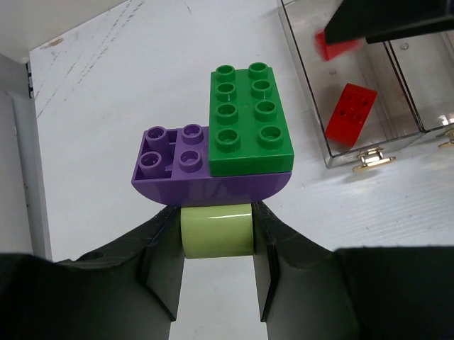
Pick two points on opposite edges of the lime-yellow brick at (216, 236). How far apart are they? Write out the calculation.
Physical size ≈ 2.4 cm
Edges: (215, 206), (218, 257)
Size in the image = √((218 − 215)² + (257 − 206)²) = 51 px
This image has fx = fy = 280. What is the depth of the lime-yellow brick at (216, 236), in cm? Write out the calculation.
Depth = focal length × physical size / size in the image = 280 × 2.4 / 51 = 13.2 cm
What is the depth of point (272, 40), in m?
0.353
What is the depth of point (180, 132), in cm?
12.5
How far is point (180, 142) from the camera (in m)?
0.121
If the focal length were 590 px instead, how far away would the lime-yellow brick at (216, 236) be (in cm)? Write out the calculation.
Depth = focal length × physical size / size in the image = 590 × 2.4 / 51 = 27.8 cm
